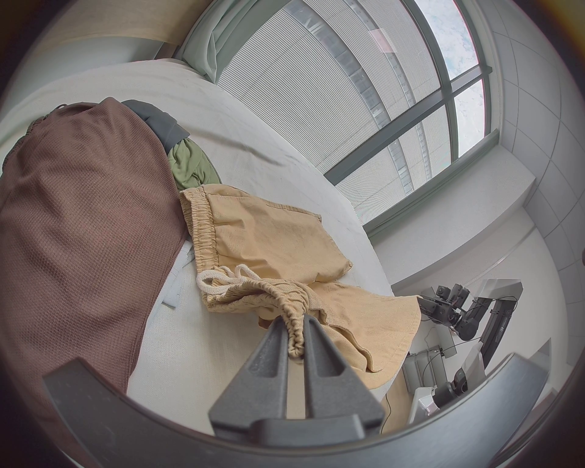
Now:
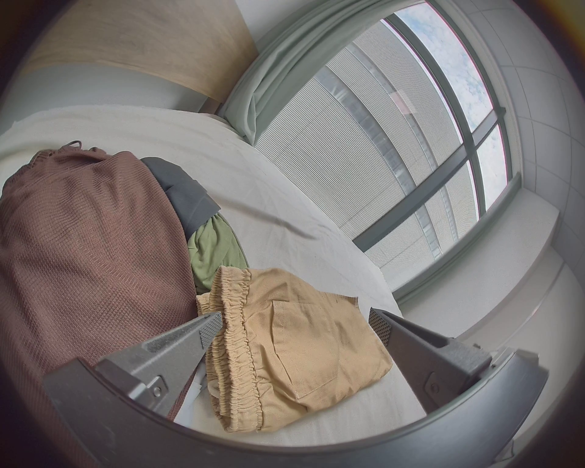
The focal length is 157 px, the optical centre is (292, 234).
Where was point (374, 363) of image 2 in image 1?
[334, 264]
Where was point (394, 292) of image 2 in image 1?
[366, 224]
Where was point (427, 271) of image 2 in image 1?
[396, 206]
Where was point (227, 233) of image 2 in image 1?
[197, 150]
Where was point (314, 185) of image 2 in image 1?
[281, 119]
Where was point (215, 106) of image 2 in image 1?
[172, 50]
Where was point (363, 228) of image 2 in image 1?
[334, 163]
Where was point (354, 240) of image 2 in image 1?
[325, 174]
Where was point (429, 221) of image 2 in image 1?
[399, 158]
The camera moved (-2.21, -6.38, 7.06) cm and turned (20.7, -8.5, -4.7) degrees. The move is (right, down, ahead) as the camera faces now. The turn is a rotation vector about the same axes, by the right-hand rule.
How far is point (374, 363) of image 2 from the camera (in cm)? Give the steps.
Match in image 1: (334, 264)
Lens distortion: too large to triangulate
Depth by eye ≈ 27.8 cm
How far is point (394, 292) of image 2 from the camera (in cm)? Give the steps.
Match in image 1: (366, 224)
Lens distortion: too large to triangulate
Depth by eye ≈ 167.6 cm
